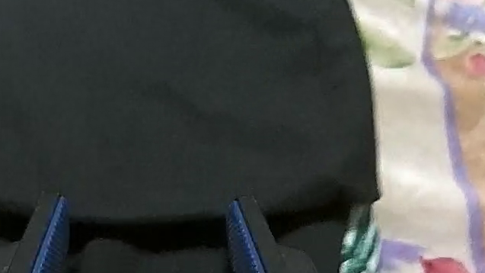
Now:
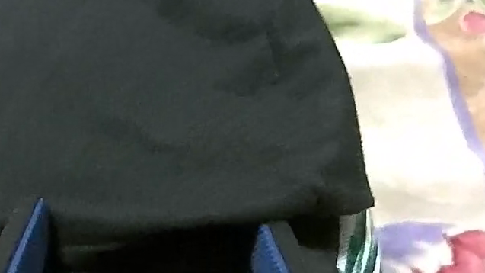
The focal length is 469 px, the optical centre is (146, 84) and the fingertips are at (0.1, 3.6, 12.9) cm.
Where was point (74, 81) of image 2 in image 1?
[121, 42]
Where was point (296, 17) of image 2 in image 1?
[336, 22]
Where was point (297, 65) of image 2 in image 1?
[336, 64]
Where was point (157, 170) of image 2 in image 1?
[196, 141]
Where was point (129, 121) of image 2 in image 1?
[175, 90]
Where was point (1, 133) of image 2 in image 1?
[44, 77]
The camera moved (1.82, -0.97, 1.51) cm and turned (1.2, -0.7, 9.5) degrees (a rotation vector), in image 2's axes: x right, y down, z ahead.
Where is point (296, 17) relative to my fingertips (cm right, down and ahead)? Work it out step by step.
In image 1: (336, 22)
Lens distortion: too large to triangulate
Depth by eye ≈ 14.6 cm
Right of the camera ≈ 4.9 cm
Down from the camera ≈ -2.2 cm
From the fingertips = (right, down, depth) − fingertips = (4.9, -2.2, 14.6) − (0.1, 3.6, 12.9) = (4.8, -5.8, 1.7) cm
Would the fingertips close on that exact spot? no
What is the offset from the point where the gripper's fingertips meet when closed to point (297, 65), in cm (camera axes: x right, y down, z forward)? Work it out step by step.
In image 1: (336, 64)
Lens distortion: too large to triangulate
Depth by eye ≈ 13.6 cm
Right of the camera = (x − centre x) × depth ÷ focal length = (297 − 146) × 13.6 ÷ 469 = 4.4 cm
Down from the camera = (y − centre y) × depth ÷ focal length = (65 − 84) × 13.6 ÷ 469 = -0.6 cm
From the fingertips = (right, down, depth) − fingertips = (4.4, -0.6, 13.6) − (0.1, 3.6, 12.9) = (4.3, -4.2, 0.7) cm
Would the fingertips close on that exact spot? no
